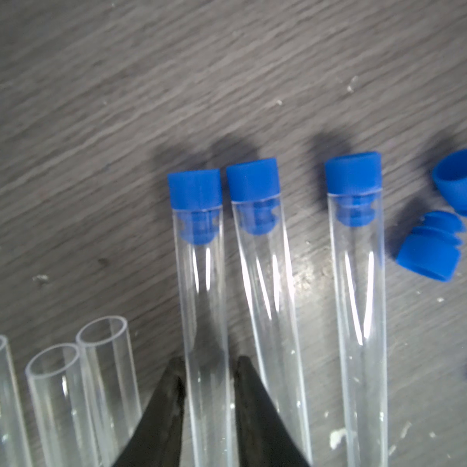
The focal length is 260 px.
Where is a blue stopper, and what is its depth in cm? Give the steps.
Pixel: (193, 190)
Edges: (193, 171), (200, 244)
Size in pixels = sqrt((200 - 193)^2 + (244 - 171)^2) = 73 px
Physical size: about 2.2 cm
Distance = focal length * physical size / size in pixels = 260 * 2.2 / 73 = 7.8 cm
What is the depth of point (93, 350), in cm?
9.1
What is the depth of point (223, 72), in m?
0.080
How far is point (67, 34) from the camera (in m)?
0.074
